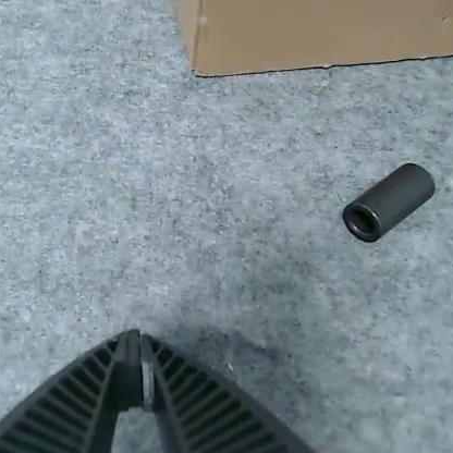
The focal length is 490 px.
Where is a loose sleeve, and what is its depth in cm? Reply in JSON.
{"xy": [388, 201], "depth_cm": 19.1}
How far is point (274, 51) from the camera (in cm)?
23.3
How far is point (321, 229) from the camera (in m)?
0.203
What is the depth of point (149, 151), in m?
0.216
